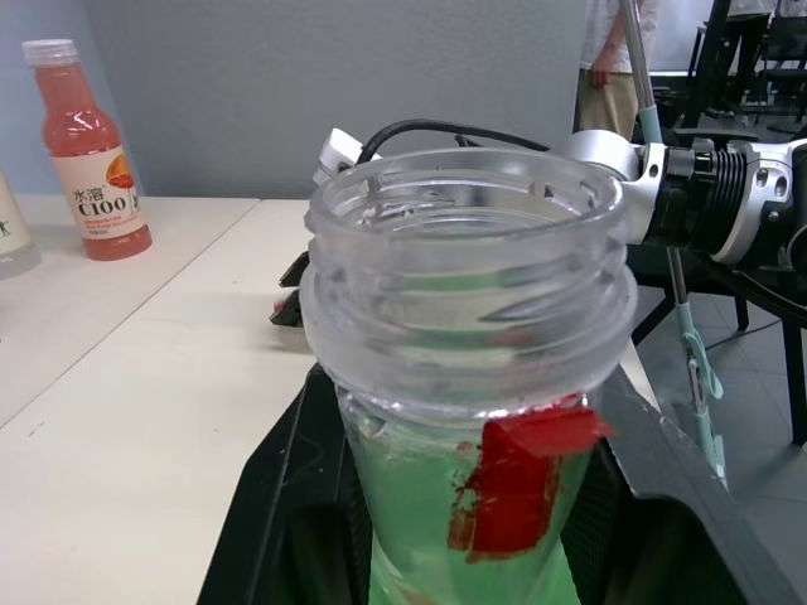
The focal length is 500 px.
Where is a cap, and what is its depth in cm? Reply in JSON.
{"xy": [48, 53], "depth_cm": 43.0}
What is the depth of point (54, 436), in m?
0.29
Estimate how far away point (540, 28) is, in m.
0.55
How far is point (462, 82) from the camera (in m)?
0.60
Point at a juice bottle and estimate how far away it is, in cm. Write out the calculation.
Pixel: (80, 135)
Endpoints: (53, 158), (117, 133)
Size in pixels = sqrt((117 - 53)^2 + (158 - 133)^2) = 69 px
Actual size: about 6.0 cm
Distance = focal length * actual size / size in pixels = 500 * 6.0 / 69 = 43.5 cm
